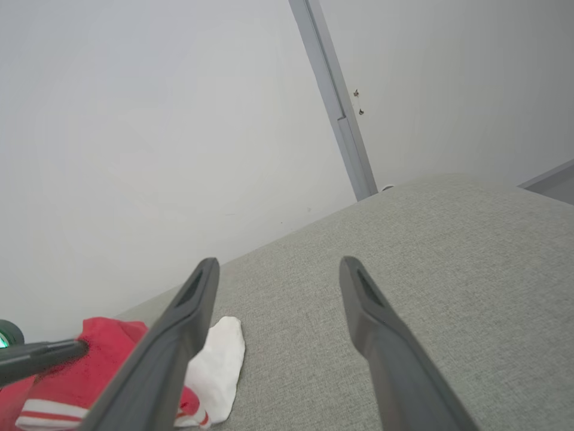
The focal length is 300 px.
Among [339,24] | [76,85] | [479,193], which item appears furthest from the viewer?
[339,24]

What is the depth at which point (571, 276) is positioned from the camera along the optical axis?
0.730 feet

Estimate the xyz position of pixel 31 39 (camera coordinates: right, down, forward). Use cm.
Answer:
(-39.3, -27.1, 41.7)

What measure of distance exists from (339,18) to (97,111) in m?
0.47

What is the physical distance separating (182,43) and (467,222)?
0.48 metres

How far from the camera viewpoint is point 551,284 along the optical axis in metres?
0.22

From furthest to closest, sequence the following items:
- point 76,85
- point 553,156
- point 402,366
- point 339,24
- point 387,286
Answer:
point 553,156
point 339,24
point 76,85
point 387,286
point 402,366

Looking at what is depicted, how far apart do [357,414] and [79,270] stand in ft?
1.87

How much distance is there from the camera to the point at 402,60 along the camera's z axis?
0.61 meters

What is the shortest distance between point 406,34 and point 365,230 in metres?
0.46

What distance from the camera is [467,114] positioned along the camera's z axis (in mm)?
680

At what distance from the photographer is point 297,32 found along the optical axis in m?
0.50

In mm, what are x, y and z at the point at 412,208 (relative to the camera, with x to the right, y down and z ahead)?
(157, -9, 378)

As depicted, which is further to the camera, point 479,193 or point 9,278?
point 9,278

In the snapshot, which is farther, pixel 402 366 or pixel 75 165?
pixel 75 165

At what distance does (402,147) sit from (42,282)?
792 mm

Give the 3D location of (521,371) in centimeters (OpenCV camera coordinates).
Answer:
(14.5, 9.7, 18.5)

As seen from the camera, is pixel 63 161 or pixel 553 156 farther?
pixel 553 156

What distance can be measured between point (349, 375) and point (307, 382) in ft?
0.11

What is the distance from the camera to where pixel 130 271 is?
57.0cm

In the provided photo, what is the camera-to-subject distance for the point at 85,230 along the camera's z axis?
20.70 inches

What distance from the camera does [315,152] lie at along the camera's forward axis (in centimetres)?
57.4

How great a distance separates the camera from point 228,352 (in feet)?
0.88
